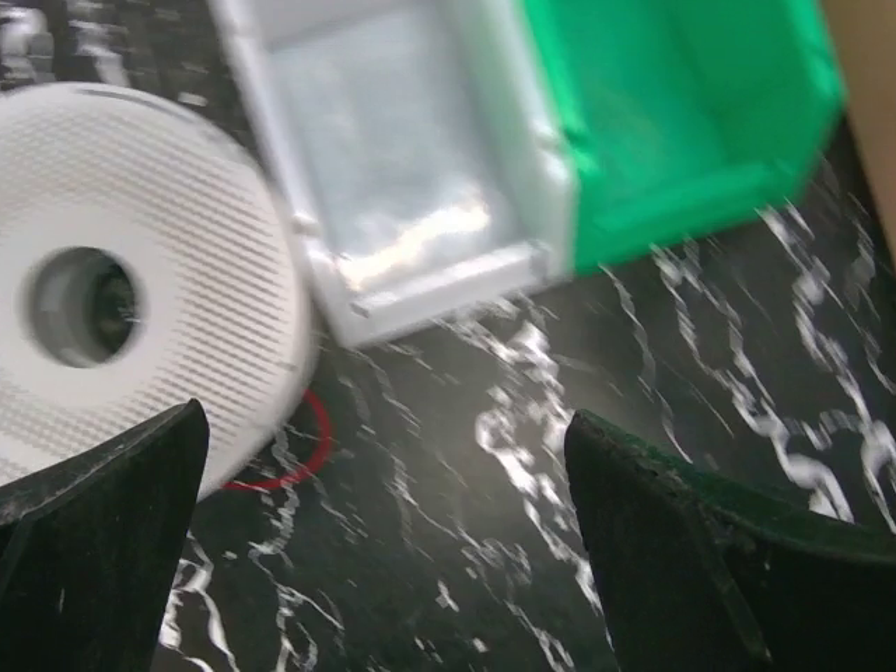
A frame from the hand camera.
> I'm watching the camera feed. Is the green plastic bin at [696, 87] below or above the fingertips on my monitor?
In the photo, the green plastic bin at [696, 87] is above the fingertips.
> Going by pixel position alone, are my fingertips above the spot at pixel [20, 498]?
Yes.
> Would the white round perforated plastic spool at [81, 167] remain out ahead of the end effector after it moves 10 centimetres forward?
Yes
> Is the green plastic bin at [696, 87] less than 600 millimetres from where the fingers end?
Yes
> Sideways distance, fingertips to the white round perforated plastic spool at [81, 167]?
It comes to 0.133 metres left.
